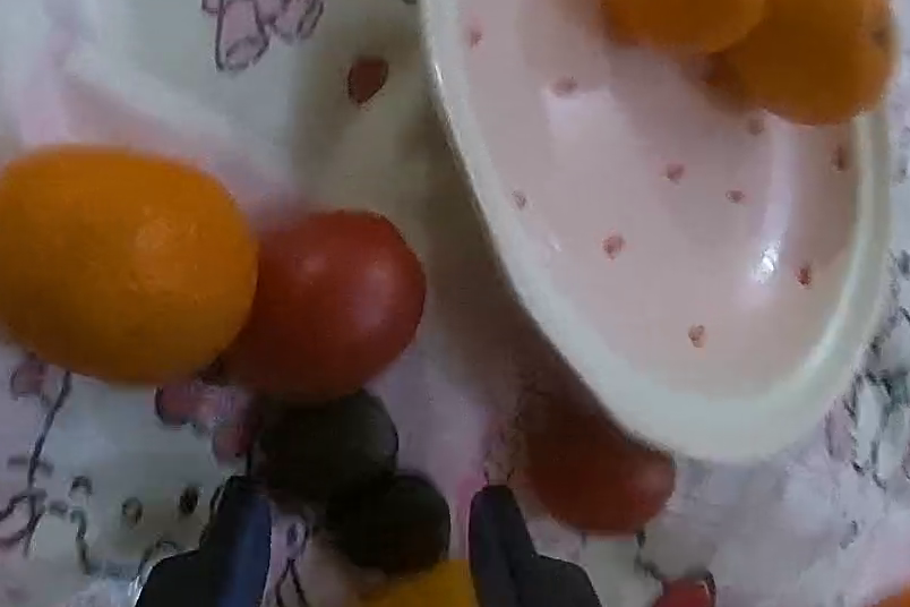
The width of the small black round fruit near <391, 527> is 2.6 centimetres.
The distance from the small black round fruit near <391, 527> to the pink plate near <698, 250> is 11.6 centimetres.
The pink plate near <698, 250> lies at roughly 18.0 centimetres from the camera.
